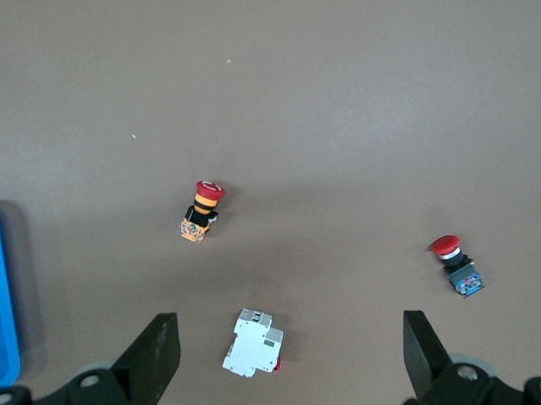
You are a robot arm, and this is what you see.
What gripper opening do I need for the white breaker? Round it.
Close to 6 centimeters.
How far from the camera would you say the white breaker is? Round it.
Somewhere near 51 centimeters.
